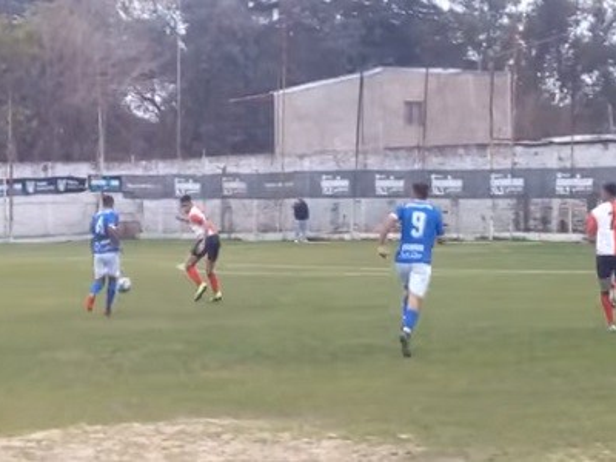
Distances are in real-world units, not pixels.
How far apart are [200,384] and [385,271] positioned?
63.5ft

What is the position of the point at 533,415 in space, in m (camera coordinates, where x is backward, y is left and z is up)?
(-12.36, -1.80, -1.47)

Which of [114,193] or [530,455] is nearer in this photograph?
[530,455]

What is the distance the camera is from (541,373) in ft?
49.3

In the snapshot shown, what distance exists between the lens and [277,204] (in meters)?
57.4

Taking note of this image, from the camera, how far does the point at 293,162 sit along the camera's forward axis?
6078 centimetres

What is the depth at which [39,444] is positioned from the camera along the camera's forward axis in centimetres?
1119

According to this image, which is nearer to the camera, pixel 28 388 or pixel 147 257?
pixel 28 388

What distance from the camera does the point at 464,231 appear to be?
170 feet

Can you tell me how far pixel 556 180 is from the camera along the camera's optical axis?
48.6 m

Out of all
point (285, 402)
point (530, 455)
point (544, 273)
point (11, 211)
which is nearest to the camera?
point (530, 455)

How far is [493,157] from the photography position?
54466 millimetres

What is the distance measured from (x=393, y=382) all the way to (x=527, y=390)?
1.36 metres

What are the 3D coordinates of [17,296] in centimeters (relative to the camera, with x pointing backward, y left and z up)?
(-2766, 522, -118)

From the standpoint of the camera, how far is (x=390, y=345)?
17.8 metres

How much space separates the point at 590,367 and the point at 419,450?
5.03 metres

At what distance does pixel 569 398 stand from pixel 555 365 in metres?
2.36

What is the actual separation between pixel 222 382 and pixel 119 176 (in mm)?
48994

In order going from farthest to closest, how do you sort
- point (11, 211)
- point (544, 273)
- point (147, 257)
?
point (11, 211), point (147, 257), point (544, 273)

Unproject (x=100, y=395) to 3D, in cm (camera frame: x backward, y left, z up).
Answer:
(-1396, 188, -149)

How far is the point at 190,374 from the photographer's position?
15.4 meters

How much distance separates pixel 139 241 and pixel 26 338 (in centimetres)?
3876

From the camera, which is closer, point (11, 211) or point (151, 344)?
point (151, 344)
